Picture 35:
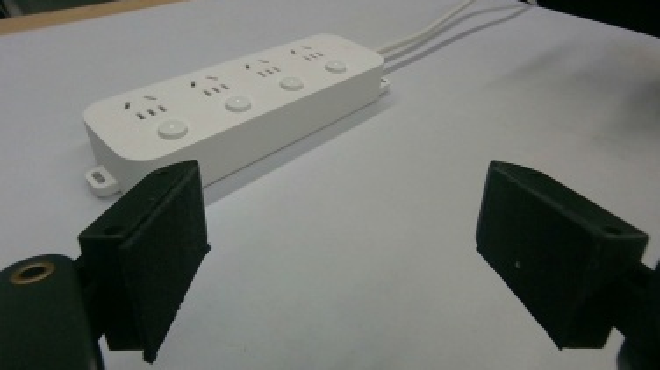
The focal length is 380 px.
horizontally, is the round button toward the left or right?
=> left
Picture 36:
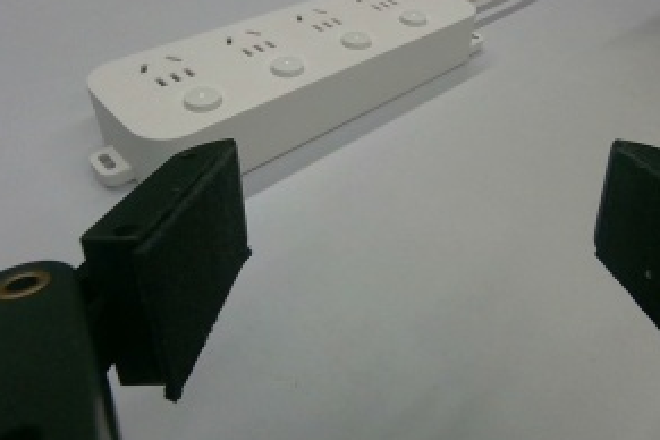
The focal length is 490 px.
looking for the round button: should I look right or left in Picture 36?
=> left
